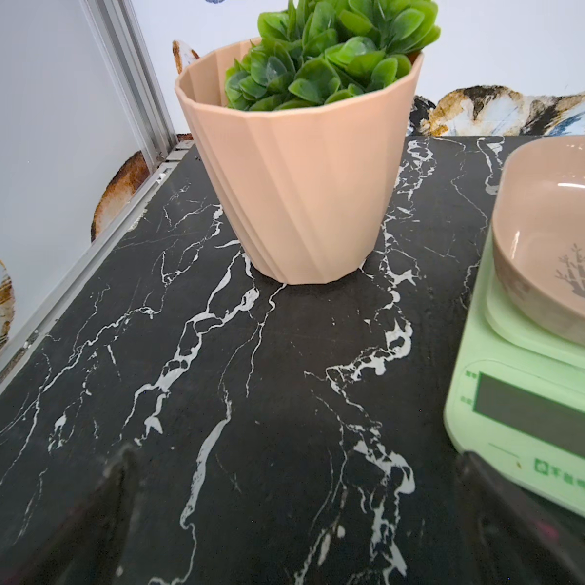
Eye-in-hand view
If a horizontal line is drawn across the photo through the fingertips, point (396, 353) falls above it.
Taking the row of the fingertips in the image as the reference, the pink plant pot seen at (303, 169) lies above it.
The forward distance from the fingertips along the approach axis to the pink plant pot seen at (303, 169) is 10.0 centimeters.
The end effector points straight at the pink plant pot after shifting 0.3 centimeters to the right and 6.4 centimeters up.
